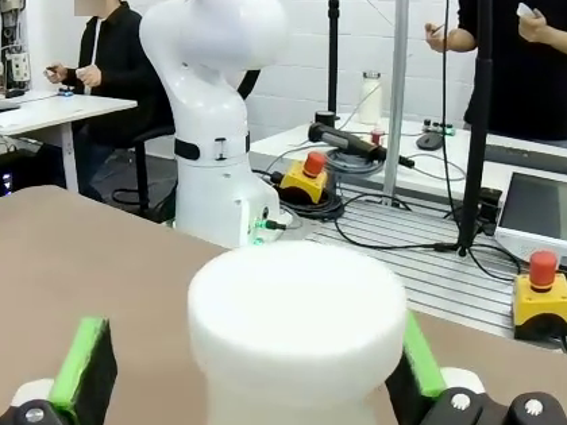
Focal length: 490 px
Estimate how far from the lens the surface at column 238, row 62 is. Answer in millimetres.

616

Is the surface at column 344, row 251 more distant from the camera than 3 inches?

Yes.

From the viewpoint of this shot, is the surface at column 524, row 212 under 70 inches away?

Yes.

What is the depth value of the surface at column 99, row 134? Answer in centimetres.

213.0

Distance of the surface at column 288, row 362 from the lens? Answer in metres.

0.092

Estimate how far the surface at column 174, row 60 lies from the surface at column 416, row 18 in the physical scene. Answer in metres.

2.103

